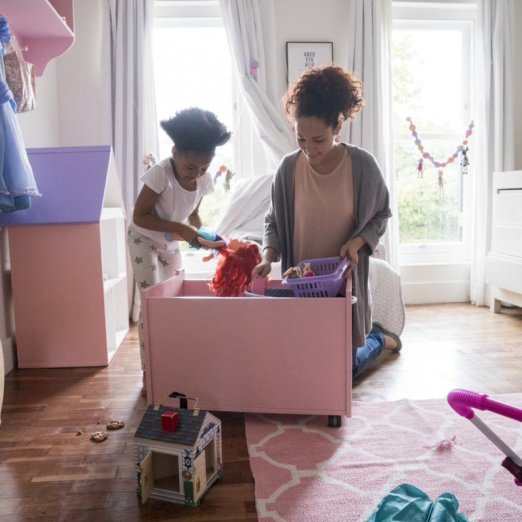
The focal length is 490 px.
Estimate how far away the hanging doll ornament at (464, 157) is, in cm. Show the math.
Endpoints: (461, 144), (466, 173)
Actual span ~ 21.6 cm
Apparent span = sqrt((466 - 461)**2 + (173 - 144)**2) = 29 px
Distance = focal length * actual span / apparent span = 490 * 21.6 / 29 = 365.0 cm
